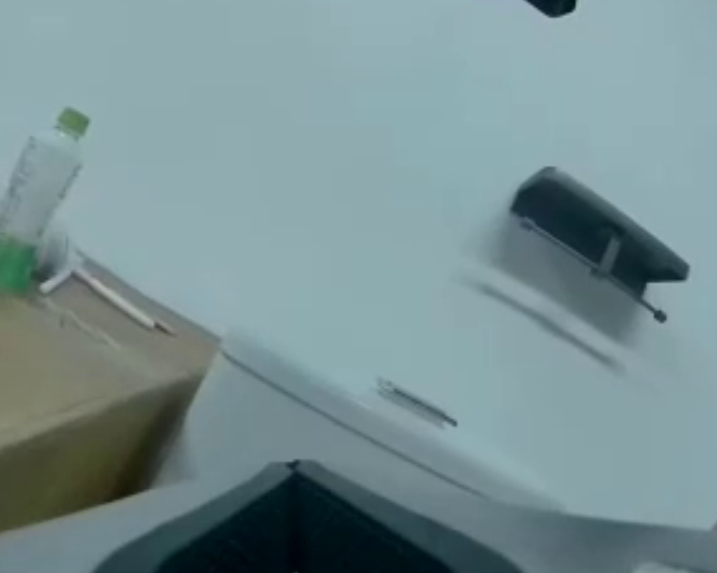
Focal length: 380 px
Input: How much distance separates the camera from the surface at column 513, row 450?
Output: 0.578 m.
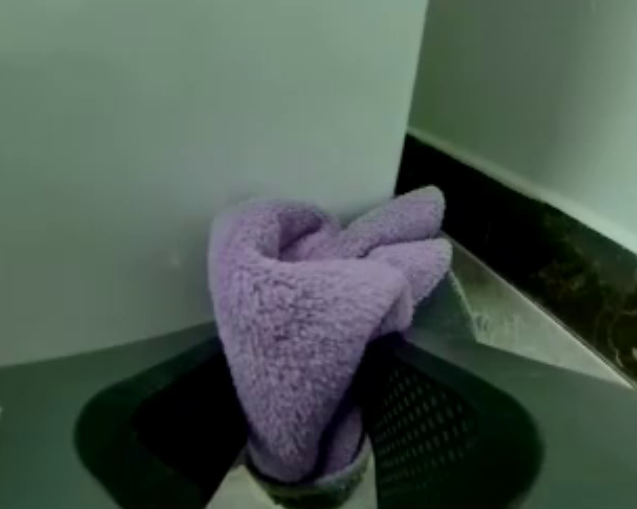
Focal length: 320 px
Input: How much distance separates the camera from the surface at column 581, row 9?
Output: 0.148 m.
